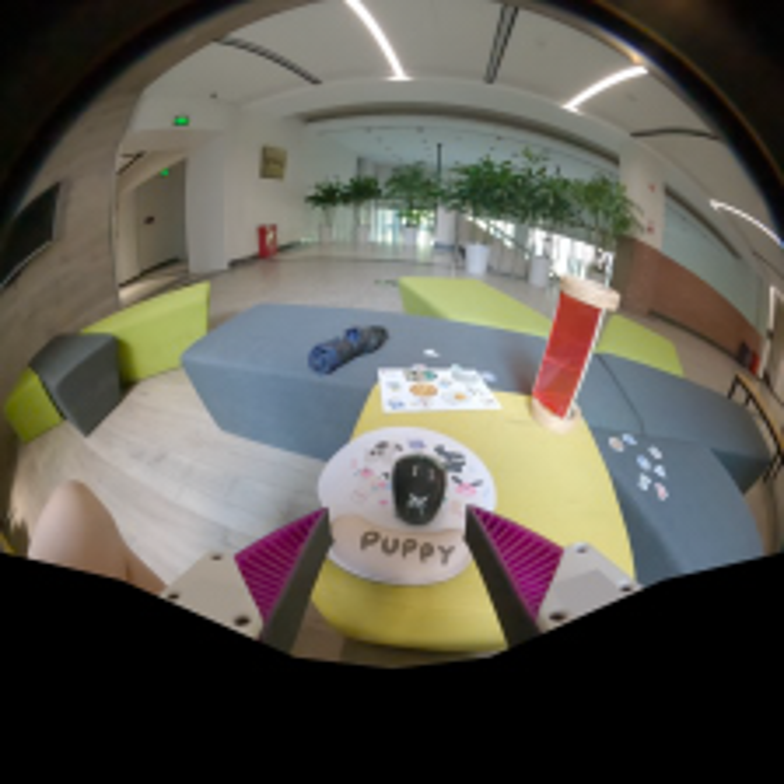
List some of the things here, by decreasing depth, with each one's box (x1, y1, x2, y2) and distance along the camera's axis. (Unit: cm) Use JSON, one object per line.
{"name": "green potted plant", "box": [304, 178, 343, 242], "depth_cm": 543.7}
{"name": "green potted plant", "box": [343, 175, 382, 245], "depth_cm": 535.1}
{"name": "green potted plant", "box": [385, 164, 438, 245], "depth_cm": 520.8}
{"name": "red fire extinguisher box", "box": [259, 224, 276, 259], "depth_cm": 453.7}
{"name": "white plant pot", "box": [528, 256, 550, 287], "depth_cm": 368.9}
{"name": "white plant pot", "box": [466, 245, 490, 276], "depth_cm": 356.8}
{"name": "green potted plant", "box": [441, 158, 514, 276], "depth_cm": 311.7}
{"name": "green potted plant", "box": [574, 175, 644, 273], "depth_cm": 276.0}
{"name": "green bench", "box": [399, 276, 682, 378], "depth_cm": 123.5}
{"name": "dark blue folded umbrella", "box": [308, 340, 357, 374], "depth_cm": 67.0}
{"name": "red cylinder container", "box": [532, 276, 620, 420], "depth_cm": 37.9}
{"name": "black computer mouse", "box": [392, 455, 448, 525], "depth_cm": 32.9}
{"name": "white puppy mouse pad", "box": [318, 427, 497, 584], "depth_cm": 29.0}

